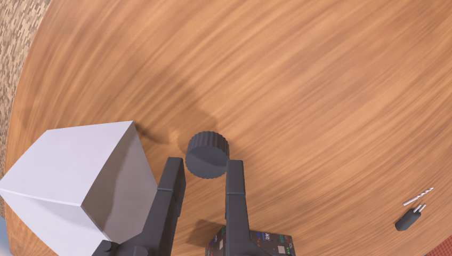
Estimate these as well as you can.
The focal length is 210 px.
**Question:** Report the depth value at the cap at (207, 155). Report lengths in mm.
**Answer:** 131 mm

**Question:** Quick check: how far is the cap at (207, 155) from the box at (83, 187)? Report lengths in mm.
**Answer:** 76 mm

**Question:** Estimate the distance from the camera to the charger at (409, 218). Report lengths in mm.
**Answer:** 208 mm

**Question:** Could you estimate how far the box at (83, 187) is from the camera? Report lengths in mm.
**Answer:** 82 mm

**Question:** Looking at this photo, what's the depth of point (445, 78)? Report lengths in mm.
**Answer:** 113 mm

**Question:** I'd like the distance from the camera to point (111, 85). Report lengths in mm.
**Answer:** 122 mm

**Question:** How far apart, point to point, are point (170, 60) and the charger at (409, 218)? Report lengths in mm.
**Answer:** 363 mm

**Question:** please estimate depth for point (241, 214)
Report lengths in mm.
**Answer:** 83 mm

